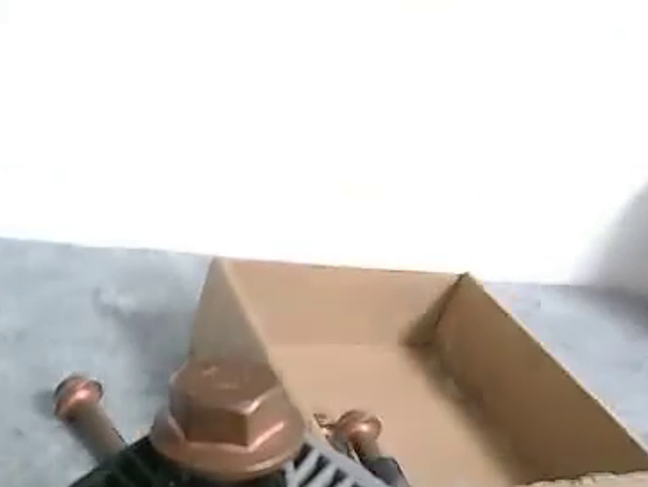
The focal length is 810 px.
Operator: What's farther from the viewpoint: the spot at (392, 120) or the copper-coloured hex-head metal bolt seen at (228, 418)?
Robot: The spot at (392, 120), by depth.
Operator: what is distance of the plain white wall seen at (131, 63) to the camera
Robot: Somewhere near 43.4 cm.
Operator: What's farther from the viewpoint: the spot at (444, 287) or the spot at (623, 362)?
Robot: The spot at (623, 362), I'd say.
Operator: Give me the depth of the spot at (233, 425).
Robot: Roughly 10.9 cm from the viewpoint.
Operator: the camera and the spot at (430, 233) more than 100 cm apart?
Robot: No
